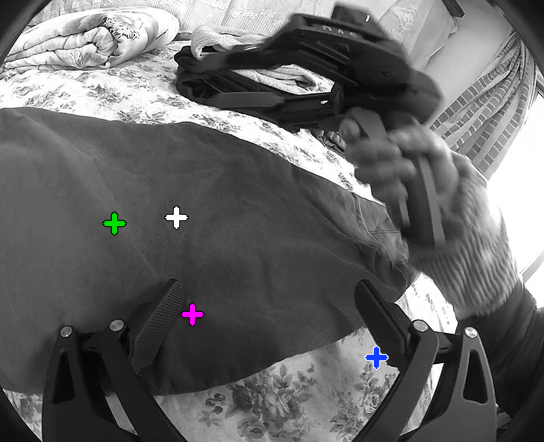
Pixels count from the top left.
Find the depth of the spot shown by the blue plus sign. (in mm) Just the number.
135

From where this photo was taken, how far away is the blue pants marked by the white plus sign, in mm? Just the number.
124

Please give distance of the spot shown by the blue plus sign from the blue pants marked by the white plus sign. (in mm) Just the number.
191

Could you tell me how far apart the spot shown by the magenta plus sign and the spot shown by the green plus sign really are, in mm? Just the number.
66

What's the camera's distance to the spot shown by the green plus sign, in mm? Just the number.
93

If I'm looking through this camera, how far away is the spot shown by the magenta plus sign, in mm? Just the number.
97

